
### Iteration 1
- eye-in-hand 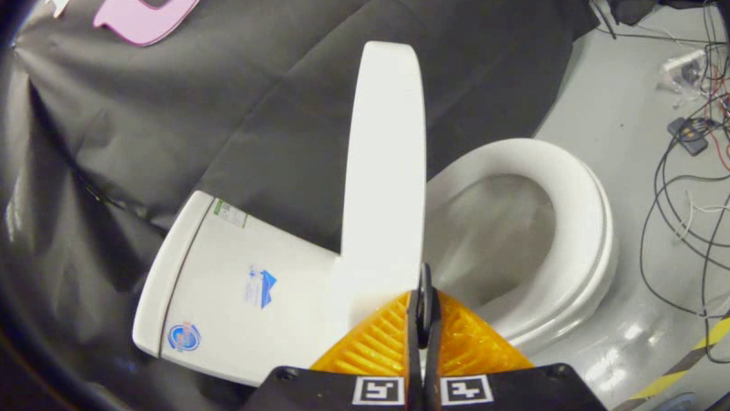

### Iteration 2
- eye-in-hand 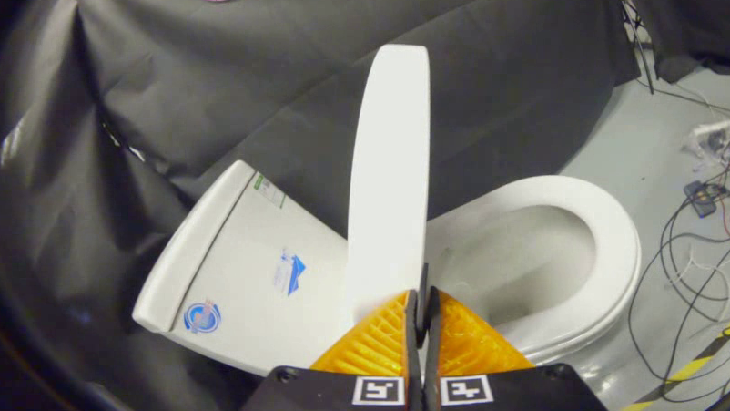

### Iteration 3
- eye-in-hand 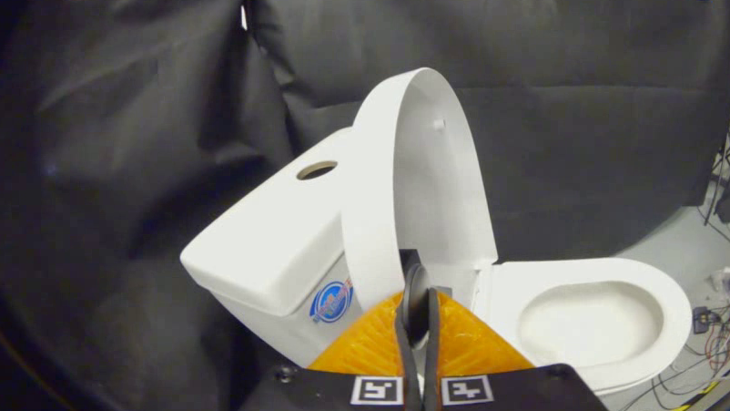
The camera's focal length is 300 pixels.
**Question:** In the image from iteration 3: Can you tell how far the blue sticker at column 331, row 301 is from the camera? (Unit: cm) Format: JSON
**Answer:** {"value_cm": 22.5}

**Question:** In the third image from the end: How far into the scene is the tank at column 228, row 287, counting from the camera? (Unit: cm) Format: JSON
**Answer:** {"value_cm": 38.8}

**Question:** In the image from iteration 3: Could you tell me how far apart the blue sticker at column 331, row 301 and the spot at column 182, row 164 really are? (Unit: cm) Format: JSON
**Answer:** {"value_cm": 25.2}

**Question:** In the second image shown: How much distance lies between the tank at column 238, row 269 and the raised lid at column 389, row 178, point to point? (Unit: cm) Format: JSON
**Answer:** {"value_cm": 31.2}

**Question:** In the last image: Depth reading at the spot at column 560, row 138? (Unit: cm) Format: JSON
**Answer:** {"value_cm": 56.5}

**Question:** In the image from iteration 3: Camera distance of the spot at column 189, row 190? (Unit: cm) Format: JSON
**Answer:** {"value_cm": 32.4}

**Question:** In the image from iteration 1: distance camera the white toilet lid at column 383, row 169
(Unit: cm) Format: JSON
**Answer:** {"value_cm": 13.4}

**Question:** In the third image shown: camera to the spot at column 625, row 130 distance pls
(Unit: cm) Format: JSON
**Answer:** {"value_cm": 51.1}

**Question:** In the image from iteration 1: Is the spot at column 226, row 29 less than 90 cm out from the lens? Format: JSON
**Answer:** {"value": true}

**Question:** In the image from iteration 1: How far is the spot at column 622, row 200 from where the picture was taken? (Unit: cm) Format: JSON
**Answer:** {"value_cm": 49.5}

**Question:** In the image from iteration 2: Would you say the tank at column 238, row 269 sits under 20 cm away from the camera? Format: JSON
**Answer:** {"value": false}

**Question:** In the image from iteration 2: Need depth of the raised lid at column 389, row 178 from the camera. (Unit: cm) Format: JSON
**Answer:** {"value_cm": 13.2}

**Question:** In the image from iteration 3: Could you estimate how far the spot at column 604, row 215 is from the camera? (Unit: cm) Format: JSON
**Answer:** {"value_cm": 66.9}

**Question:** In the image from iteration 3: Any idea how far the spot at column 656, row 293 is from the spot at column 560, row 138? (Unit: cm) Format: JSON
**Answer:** {"value_cm": 45.5}

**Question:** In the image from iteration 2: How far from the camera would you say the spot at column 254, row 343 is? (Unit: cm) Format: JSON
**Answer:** {"value_cm": 31.7}

